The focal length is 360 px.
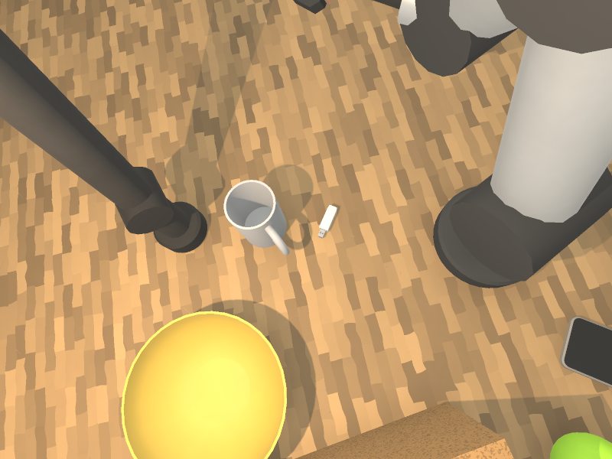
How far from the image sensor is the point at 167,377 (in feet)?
1.57

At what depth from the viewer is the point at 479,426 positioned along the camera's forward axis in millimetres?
339

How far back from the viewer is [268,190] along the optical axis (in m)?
0.47

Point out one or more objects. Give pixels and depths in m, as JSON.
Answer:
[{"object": "mug", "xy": [253, 211], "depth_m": 0.551}, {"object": "bowl", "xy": [204, 392], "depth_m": 0.483}, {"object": "plug", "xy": [327, 220], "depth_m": 0.528}]

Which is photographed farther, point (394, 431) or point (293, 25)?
point (293, 25)

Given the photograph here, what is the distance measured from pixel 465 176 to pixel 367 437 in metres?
0.39

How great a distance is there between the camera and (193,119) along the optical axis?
2.012 feet

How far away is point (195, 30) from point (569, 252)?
72.2 centimetres

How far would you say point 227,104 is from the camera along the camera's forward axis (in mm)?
616

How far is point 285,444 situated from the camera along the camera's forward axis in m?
0.46

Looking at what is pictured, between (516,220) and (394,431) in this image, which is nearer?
(516,220)

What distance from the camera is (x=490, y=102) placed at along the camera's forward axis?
22.48 inches

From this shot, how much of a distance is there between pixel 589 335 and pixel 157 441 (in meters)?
0.56

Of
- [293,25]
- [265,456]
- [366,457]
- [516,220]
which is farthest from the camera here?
[293,25]

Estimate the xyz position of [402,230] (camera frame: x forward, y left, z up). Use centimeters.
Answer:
(52.5, -14.1, -0.2)

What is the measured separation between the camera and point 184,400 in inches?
18.91

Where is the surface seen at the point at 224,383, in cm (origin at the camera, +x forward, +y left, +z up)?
(48.4, 11.0, -20.9)

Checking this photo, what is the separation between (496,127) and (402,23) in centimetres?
24.1
